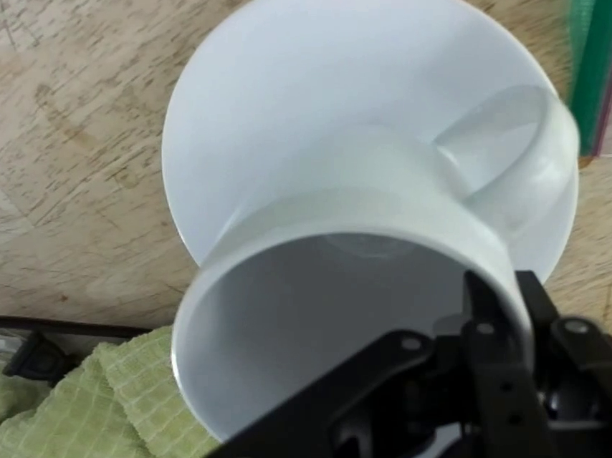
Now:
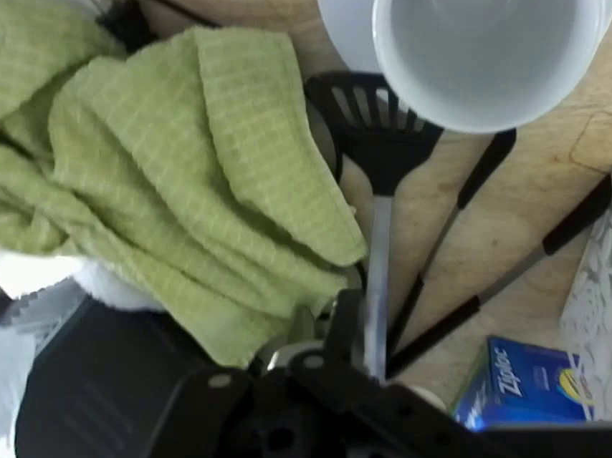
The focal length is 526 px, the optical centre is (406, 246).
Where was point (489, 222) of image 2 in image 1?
hidden
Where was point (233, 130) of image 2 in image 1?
[173, 446]
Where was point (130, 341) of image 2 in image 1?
out of view
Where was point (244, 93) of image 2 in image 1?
[172, 400]
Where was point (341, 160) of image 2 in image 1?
hidden
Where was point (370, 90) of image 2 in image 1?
hidden
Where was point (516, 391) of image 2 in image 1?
out of view
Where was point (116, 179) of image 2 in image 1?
out of view
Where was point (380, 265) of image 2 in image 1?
out of view
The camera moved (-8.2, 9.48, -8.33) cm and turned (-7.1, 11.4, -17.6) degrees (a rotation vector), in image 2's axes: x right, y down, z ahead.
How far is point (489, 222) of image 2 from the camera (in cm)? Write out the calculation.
Match in image 1: hidden, so can't triangulate
Depth: about 40.2 cm
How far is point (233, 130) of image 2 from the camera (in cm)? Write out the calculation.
Match in image 1: (173, 446)
Lens distortion: small
With the camera's turn undone = (173, 446) rotated by (7.1, -11.4, 17.6) degrees = (-2, 293)
Disparity in x = -2 - 233 = -235 px
Pixels from centre = -2 - 406 = -408 px
Depth = (focal length * move right - pixels from centre * move ahead) / disparity = (526 * (-8.2) - (-408) * (-8.33)) / (-235) = (-4313.2 - 3398.64) / (-235) = -7711.84 / (-235) = 32.8 cm
